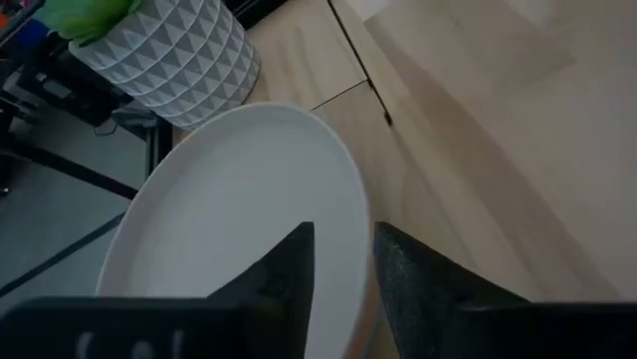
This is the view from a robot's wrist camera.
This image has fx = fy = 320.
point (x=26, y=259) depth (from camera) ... 2160 mm
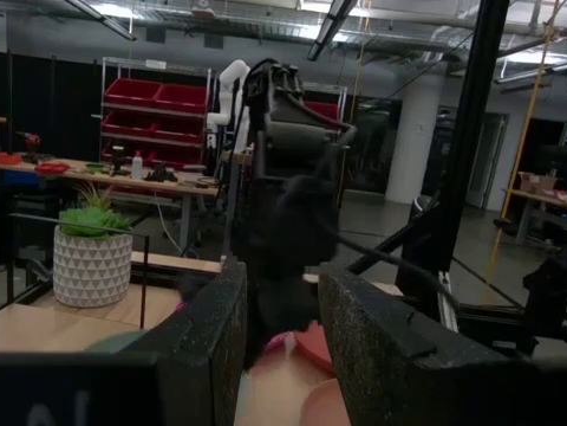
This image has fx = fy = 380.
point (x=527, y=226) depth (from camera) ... 4482 mm
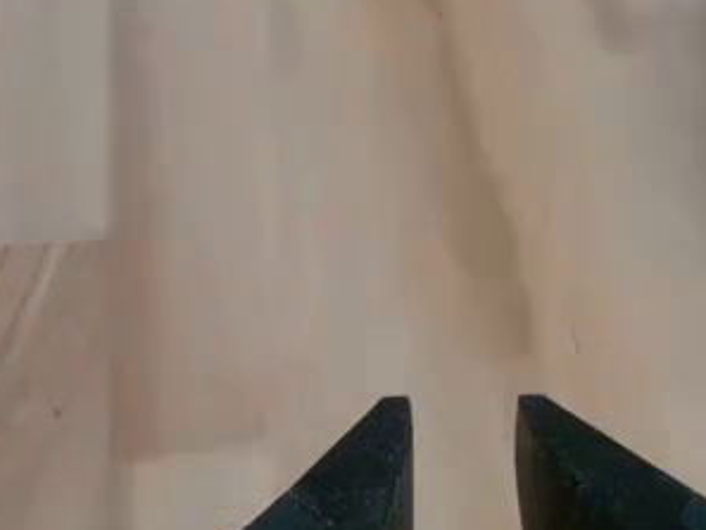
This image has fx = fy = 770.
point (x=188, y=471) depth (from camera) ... 230 mm
